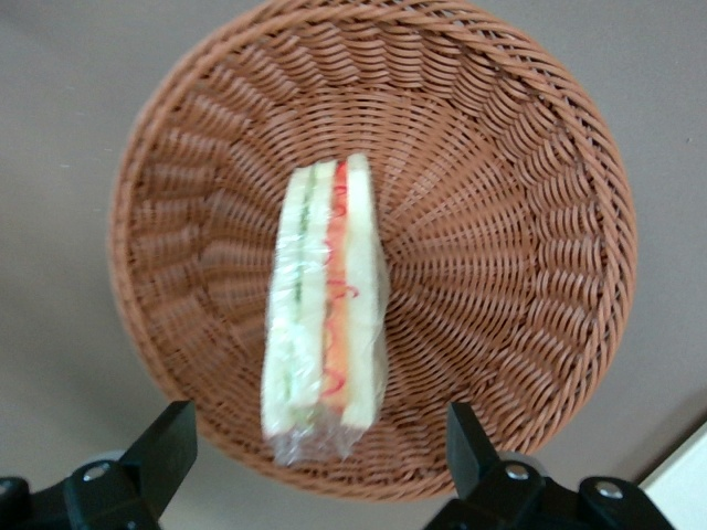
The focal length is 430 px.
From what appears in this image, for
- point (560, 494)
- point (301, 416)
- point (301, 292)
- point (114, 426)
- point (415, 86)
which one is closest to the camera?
point (560, 494)

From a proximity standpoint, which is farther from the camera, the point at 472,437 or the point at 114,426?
the point at 114,426

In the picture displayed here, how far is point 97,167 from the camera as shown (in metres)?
0.299

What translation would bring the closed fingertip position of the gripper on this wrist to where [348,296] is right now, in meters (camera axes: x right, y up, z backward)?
(0.008, 0.040, -0.036)

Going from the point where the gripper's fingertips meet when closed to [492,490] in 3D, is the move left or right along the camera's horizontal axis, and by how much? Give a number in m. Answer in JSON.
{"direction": "right", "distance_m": 0.043}

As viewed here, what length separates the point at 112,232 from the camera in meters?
0.249

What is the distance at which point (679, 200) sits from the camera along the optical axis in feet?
0.858

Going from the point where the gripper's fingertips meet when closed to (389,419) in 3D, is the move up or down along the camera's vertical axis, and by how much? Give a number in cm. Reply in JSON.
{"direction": "down", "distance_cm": 5.1}

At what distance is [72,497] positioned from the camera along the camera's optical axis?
0.097 meters

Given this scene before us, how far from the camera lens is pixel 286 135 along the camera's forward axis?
0.874 ft

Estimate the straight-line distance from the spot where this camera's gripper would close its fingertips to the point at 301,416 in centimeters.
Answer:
2.1

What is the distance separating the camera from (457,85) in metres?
0.235

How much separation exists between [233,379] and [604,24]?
0.318 meters

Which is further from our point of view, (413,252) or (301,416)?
(413,252)

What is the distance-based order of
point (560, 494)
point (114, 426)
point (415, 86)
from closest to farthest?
point (560, 494)
point (415, 86)
point (114, 426)

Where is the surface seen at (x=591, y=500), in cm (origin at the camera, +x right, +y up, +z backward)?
(5.1, -5.0, -9.2)

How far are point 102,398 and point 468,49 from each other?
361 millimetres

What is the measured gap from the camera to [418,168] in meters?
0.259

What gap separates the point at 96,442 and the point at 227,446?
0.156 metres

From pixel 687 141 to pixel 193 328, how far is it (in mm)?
330

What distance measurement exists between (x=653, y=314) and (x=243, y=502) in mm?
338

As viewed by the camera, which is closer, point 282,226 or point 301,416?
point 301,416

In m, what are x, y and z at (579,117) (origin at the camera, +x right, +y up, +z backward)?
(0.107, 0.073, -0.204)

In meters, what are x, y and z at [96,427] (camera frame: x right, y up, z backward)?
(-0.213, -0.129, -0.350)

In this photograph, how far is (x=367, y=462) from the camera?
0.282 m

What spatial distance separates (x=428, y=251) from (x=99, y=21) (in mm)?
258

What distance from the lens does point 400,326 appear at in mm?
286
